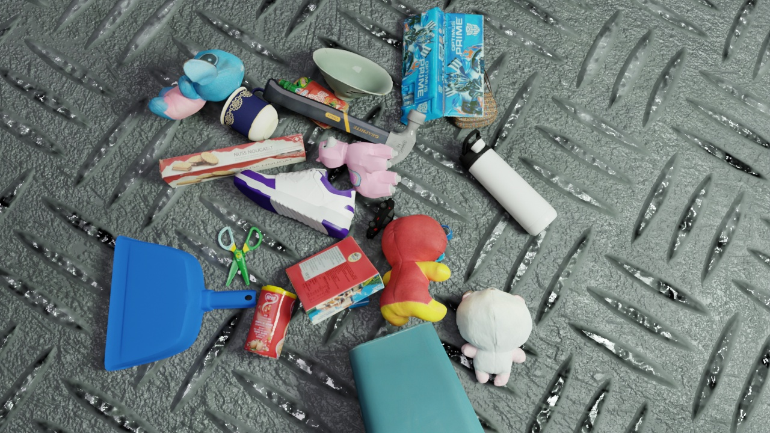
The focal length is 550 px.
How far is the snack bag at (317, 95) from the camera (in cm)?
114.6
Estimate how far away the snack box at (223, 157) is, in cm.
107.9
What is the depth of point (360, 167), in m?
1.041
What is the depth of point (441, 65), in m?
1.112
